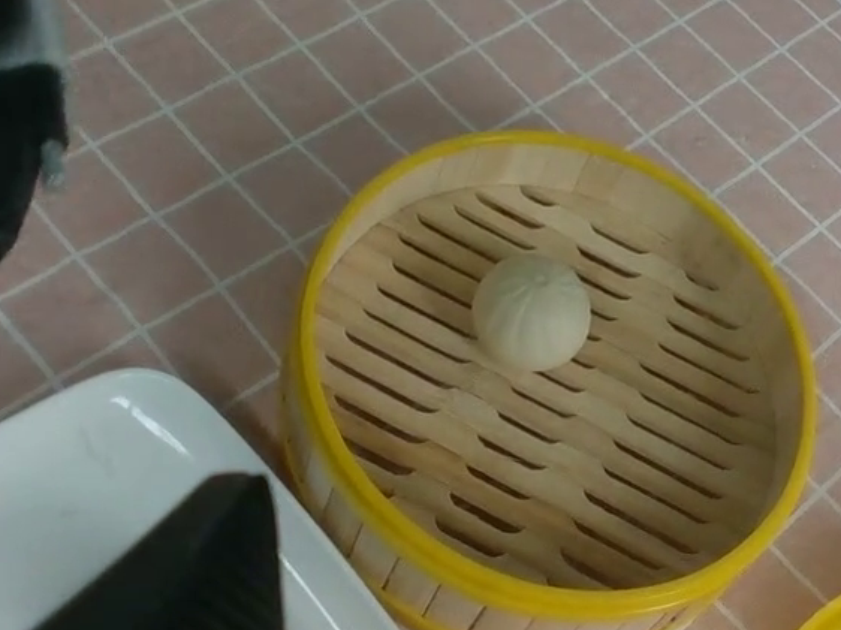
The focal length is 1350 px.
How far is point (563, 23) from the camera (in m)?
0.774
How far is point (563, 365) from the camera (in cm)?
60.7
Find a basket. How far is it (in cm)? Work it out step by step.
Location: (546, 503)
Opposite edges: (373, 181), (711, 600)
Apparent size = √((711 − 373)² + (600 − 181)²) = 538 px
Real size ≈ 22.7 cm
Distance = focal length × real size / apparent size = 1350 × 22.7 / 538 = 57.0 cm
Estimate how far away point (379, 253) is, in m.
0.618
